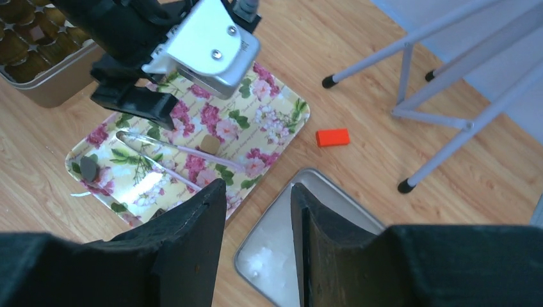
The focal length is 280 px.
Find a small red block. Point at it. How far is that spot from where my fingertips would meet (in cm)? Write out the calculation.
Where the fingertips would meet: pixel (257, 185), depth ≈ 14.9 cm
Small red block: pixel (330, 137), depth ≈ 42.9 cm
Forward = object depth − fingertip depth = 42.9 − 14.9 = 28.0 cm
Right of the fingertips ≈ 10.2 cm
Down from the fingertips ≈ -4.0 cm
Total distance = √(forward² + right² + down²) = √(28.0² + 10.2² + (-4.0)²) = 30.1 cm
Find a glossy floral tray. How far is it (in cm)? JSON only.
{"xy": [255, 121], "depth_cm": 42.2}
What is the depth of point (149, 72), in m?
0.191
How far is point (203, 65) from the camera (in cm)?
16.2
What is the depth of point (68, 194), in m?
0.352
